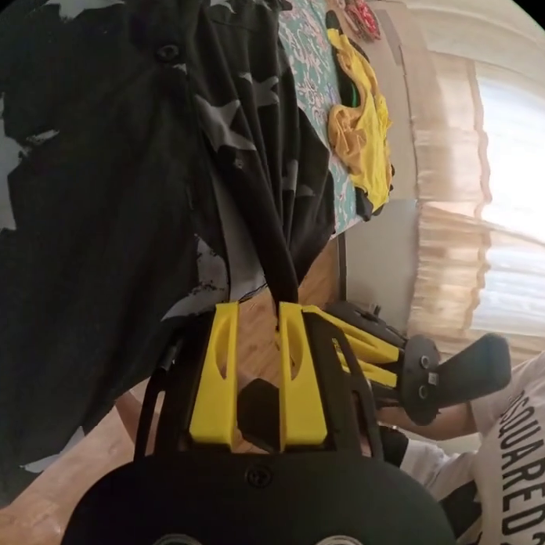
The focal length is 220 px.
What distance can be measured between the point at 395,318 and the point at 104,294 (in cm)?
250.9

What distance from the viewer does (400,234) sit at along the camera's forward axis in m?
1.818

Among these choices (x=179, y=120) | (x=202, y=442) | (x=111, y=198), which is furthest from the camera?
(x=179, y=120)

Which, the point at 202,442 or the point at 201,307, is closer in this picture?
the point at 202,442

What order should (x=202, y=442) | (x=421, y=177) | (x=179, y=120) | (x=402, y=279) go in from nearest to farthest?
(x=202, y=442)
(x=179, y=120)
(x=421, y=177)
(x=402, y=279)

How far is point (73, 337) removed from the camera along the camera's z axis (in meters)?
0.091

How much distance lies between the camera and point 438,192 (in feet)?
4.620

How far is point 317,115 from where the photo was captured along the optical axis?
409mm

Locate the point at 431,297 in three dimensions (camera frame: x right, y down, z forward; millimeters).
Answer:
(1504, 179, 1770)

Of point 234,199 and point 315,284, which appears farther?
point 315,284

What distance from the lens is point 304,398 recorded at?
0.220 feet

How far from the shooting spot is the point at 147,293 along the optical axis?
13.2cm

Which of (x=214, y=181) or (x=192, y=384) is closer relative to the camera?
(x=192, y=384)

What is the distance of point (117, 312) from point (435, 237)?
212.4 cm

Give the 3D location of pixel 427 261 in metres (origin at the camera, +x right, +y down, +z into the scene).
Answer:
(1.384, -0.139, 1.709)

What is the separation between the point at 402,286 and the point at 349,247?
26.20 inches

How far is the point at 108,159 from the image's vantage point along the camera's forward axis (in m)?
0.104

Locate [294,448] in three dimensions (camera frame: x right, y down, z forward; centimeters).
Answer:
(0.7, 5.3, 5.3)

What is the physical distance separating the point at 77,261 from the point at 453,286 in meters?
2.287

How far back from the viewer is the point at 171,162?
5.47 inches

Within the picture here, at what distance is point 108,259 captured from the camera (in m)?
0.110

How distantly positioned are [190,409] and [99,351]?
91 millimetres

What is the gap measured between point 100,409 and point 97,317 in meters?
0.069
